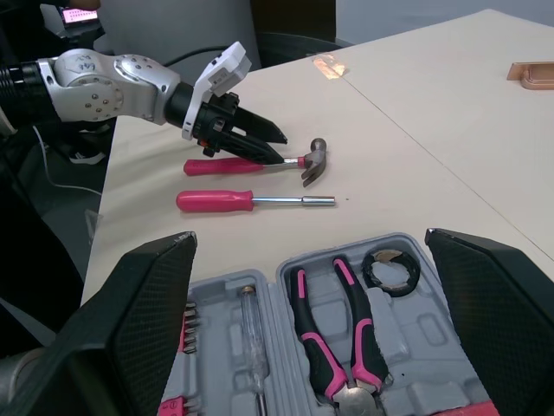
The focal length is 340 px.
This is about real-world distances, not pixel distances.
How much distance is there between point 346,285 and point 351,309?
0.76 inches

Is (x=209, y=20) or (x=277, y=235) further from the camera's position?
(x=209, y=20)

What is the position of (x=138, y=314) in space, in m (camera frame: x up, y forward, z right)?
(-0.019, 0.064, -0.026)

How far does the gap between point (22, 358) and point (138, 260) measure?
13.93 inches

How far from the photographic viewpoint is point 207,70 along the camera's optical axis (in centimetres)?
35.2

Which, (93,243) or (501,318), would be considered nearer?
(501,318)

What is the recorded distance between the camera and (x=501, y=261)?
7.0 centimetres

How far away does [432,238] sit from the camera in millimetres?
98

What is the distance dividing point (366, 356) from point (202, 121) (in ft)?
0.909

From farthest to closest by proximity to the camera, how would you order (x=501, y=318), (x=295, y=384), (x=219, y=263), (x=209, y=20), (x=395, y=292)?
(x=209, y=20), (x=219, y=263), (x=395, y=292), (x=295, y=384), (x=501, y=318)

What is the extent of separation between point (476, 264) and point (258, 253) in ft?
0.828

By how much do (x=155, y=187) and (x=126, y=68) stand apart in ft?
0.464

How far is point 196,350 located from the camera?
24.5 cm

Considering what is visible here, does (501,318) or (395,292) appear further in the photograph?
(395,292)

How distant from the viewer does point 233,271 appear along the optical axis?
306 millimetres

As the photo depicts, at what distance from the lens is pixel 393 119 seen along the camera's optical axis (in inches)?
18.33

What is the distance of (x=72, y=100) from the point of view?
32.1 centimetres

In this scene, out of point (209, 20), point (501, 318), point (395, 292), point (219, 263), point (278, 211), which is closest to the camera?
point (501, 318)

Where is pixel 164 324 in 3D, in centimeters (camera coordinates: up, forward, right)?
(-2.6, 7.7, -2.6)

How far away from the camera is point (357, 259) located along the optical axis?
283 millimetres

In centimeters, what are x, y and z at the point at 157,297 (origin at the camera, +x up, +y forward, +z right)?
(-1.9, 7.3, -2.6)

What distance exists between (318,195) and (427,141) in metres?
0.162

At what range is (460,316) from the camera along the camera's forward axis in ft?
0.279
